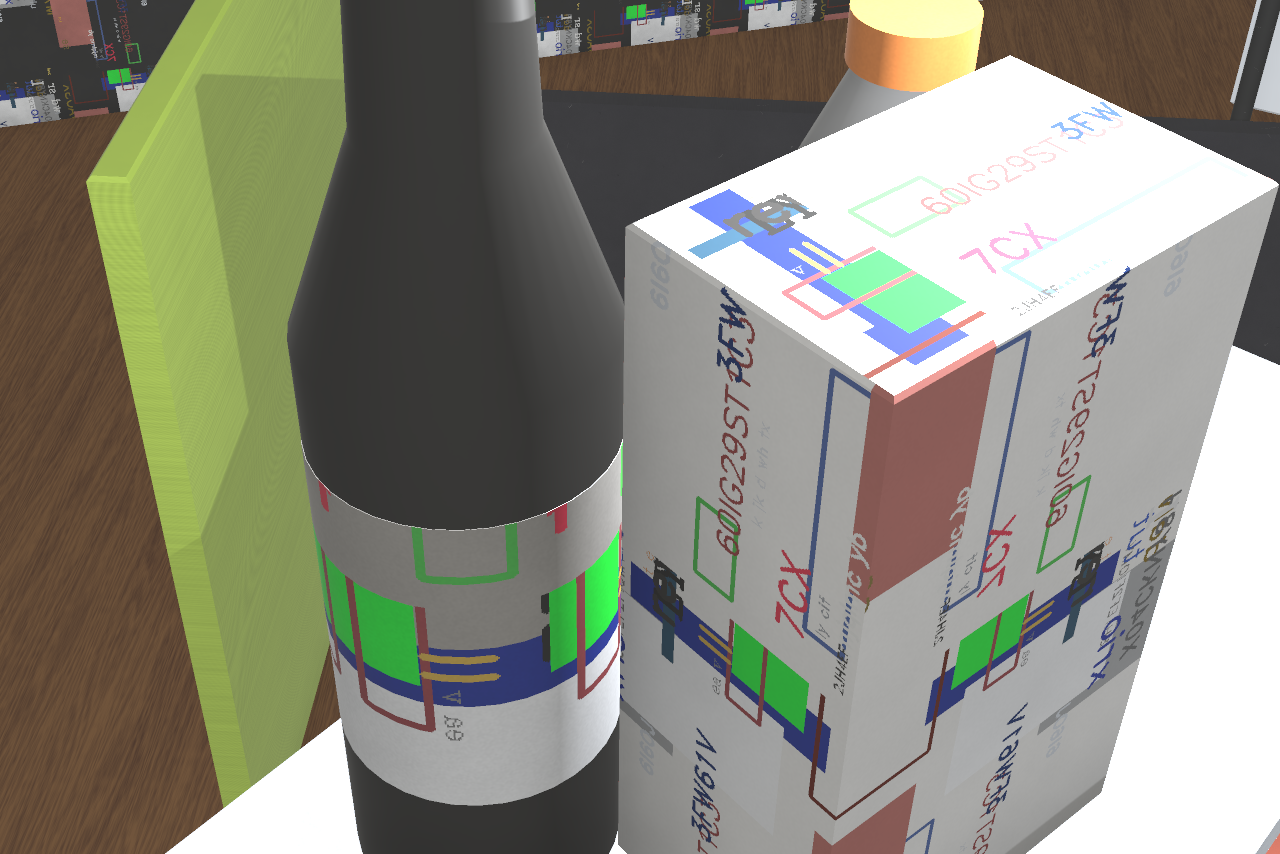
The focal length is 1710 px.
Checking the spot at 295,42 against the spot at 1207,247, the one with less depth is the spot at 1207,247.
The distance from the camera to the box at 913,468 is 0.259 m.
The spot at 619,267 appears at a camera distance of 1.475 m.
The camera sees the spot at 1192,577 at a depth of 0.454 m.
